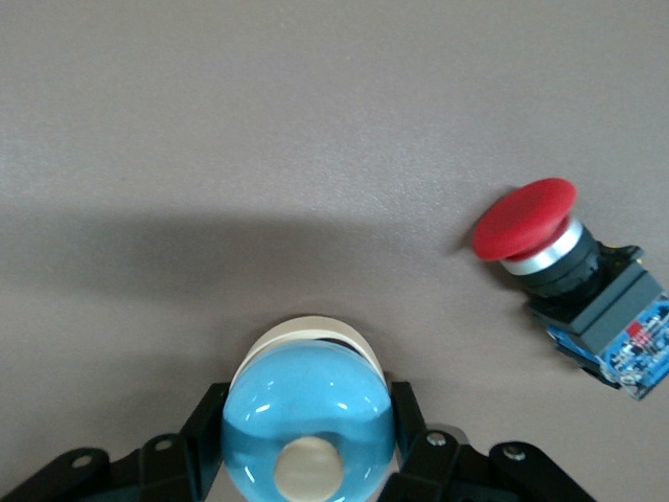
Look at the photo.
The blue bell seen at (307, 433) is how far from the camera? No need to be exact.
Answer: Roughly 12 centimetres from the viewpoint.
Order the red push button seen at (570, 278) and the spot at pixel (77, 409) by distance to the camera: which is closest?
Answer: That would be the red push button seen at (570, 278).
So is the spot at pixel (224, 368) further from the camera than 8 centimetres, would you say? Return a boolean.
Answer: True
